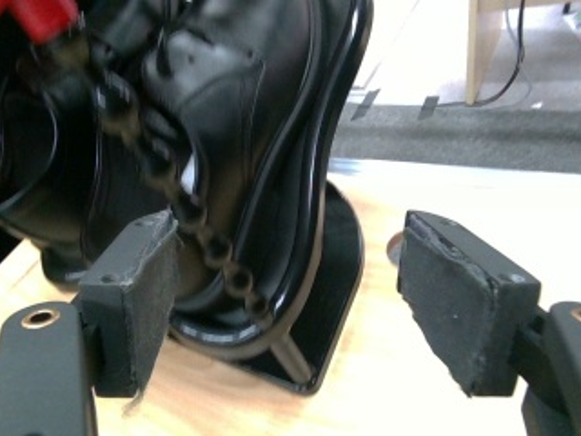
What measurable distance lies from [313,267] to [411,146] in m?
1.284

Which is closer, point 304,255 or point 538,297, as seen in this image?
point 538,297

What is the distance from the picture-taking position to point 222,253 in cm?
18.9

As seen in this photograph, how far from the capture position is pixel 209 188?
0.205 meters

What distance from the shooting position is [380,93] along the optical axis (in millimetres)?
1703

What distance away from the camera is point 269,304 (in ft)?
0.774

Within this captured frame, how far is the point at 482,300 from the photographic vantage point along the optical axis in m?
0.073

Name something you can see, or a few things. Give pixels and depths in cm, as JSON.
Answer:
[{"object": "black shoe", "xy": [236, 109], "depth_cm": 21.9}]

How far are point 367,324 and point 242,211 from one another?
16.4 centimetres

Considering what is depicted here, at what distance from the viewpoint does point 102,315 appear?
0.219 ft

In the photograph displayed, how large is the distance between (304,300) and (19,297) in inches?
17.33

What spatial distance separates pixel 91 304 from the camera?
0.066 m

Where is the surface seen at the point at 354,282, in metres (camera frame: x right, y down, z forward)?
(0.056, 0.057, 0.352)

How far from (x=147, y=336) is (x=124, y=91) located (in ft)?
0.298

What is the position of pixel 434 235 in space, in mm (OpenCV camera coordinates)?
(32, 4, 91)

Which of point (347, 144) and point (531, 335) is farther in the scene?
point (347, 144)

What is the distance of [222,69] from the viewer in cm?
21.8

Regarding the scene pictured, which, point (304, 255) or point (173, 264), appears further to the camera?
point (304, 255)
